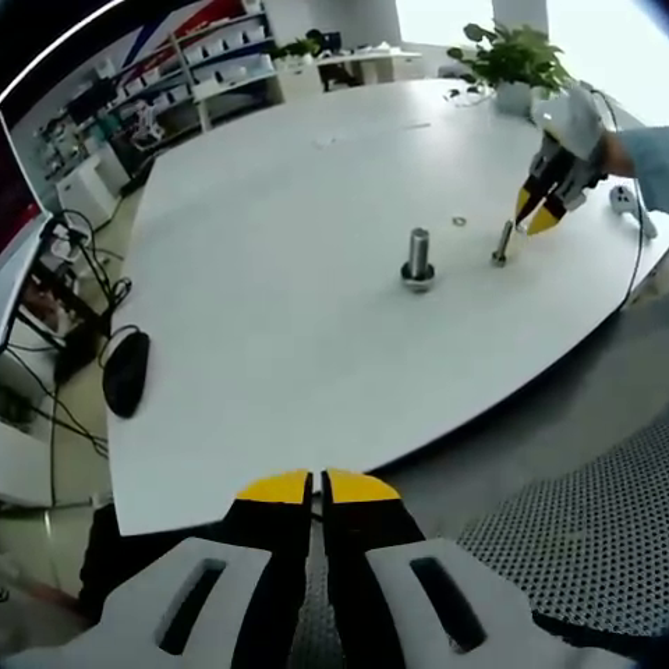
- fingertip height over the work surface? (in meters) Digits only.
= 0.121
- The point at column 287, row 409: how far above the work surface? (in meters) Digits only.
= 0.000
